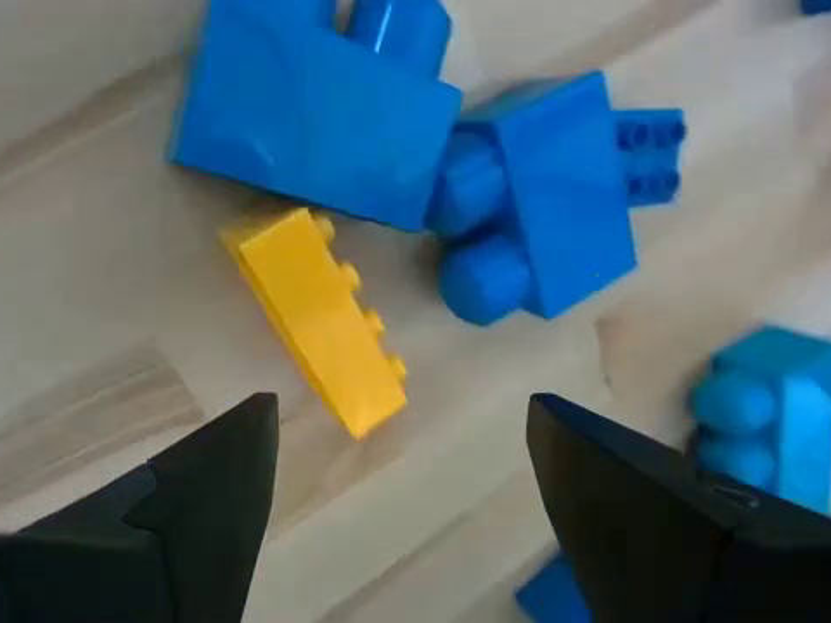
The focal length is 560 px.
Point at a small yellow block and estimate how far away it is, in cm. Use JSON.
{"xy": [314, 324], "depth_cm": 14.2}
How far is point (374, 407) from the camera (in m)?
0.16
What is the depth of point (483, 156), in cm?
15.1
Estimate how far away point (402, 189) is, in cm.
14.1
